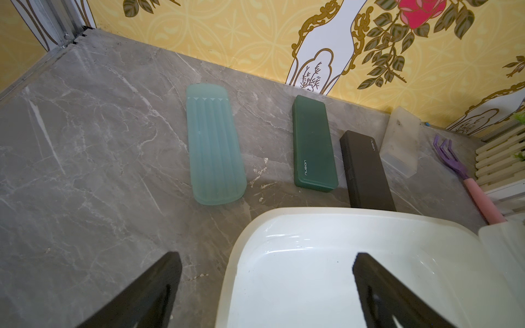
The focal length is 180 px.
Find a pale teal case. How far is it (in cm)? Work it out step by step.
Position in the image: (216, 147)
Opposite edges: (188, 146), (238, 141)
Size in the image = sqrt((238 - 188)^2 + (146 - 141)^2) = 50 px
True size ≈ 8.0 cm
Distance from the camera = focal length * true size / size in the image = 180 * 8.0 / 50 = 28.8 cm
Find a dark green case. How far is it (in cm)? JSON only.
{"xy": [314, 145], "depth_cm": 33.3}
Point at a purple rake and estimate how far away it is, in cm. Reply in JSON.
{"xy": [455, 161], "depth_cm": 46.5}
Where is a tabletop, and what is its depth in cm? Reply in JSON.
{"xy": [84, 170], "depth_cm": 23.1}
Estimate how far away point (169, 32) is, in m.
0.389
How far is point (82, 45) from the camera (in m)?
0.333
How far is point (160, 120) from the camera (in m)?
0.300
